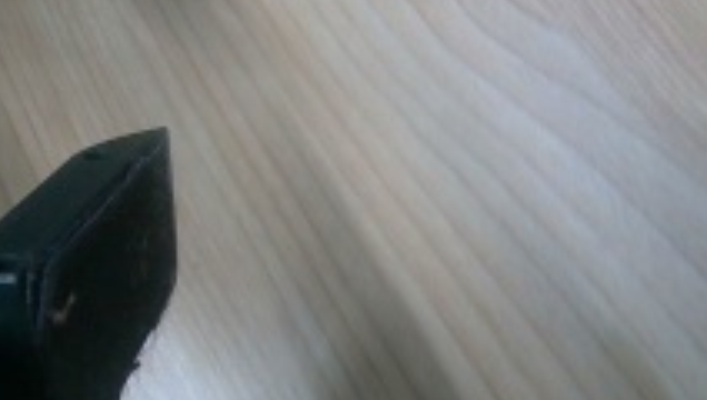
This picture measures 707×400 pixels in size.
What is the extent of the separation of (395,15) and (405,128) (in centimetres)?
3.0

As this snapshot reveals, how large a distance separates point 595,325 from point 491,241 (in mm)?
24

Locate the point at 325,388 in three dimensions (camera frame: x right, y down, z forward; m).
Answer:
(-0.005, 0.033, 0.132)

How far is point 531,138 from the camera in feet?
0.476

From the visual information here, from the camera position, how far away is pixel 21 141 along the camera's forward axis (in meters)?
0.164

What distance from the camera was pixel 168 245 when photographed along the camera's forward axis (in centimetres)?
8.7

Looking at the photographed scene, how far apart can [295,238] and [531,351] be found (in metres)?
0.050

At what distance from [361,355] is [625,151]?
6.5 cm

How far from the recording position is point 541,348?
0.129 meters

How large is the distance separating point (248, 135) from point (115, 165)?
0.080 m

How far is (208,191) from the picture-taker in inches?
5.97

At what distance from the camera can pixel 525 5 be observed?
15.9 centimetres

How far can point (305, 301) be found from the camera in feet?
0.455

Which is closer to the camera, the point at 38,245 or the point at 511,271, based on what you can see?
the point at 38,245

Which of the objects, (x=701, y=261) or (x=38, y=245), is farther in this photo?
(x=701, y=261)

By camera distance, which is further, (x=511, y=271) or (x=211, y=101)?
(x=211, y=101)

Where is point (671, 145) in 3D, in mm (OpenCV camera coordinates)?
(63, -11, 140)

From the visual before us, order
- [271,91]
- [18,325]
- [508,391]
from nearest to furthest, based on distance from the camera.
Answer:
[18,325] → [508,391] → [271,91]

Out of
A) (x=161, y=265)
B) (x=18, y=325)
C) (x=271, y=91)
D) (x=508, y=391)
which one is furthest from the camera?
(x=271, y=91)

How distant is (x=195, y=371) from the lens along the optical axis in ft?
0.448

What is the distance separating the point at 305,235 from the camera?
14.4 cm

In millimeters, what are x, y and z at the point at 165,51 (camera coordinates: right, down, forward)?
(-44, -35, 168)
